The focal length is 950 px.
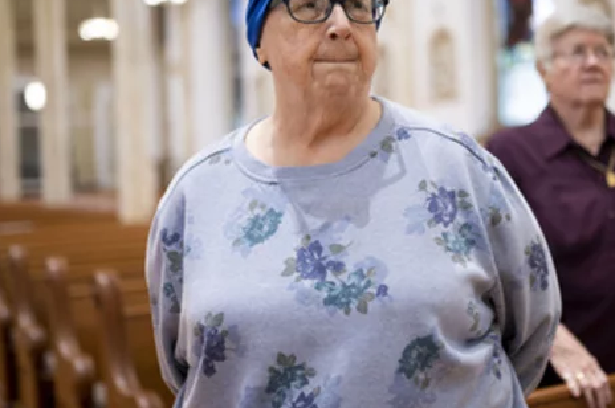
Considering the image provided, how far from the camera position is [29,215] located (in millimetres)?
11253

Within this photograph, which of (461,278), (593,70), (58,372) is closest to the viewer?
(461,278)

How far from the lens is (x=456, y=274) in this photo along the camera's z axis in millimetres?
1260

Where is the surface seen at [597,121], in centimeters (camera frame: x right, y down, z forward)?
(67, -19, 217)

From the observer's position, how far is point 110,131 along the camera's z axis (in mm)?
23024

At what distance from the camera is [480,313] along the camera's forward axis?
1.30 m

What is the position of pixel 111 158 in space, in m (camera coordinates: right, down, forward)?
(-4.67, -1.10, 22.99)

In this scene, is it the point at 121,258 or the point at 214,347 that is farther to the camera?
the point at 121,258

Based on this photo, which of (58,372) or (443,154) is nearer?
(443,154)

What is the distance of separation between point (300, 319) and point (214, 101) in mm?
17568

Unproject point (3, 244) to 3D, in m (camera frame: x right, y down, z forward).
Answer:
(-2.23, 0.29, 7.09)

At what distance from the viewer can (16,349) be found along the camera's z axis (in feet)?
17.7

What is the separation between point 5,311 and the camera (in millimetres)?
5631

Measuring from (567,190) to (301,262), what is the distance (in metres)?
1.03

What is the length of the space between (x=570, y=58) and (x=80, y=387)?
263cm

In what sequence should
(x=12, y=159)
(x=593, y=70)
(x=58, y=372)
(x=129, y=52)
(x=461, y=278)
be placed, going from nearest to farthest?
(x=461, y=278), (x=593, y=70), (x=58, y=372), (x=129, y=52), (x=12, y=159)

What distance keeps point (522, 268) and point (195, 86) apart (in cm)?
1816

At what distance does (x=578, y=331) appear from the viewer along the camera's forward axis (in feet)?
6.90

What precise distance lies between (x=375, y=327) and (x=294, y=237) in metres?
0.16

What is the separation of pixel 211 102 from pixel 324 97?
17541mm

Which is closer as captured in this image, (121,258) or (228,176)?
(228,176)

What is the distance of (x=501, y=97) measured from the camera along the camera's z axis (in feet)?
38.6

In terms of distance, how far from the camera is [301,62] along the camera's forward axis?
4.28ft
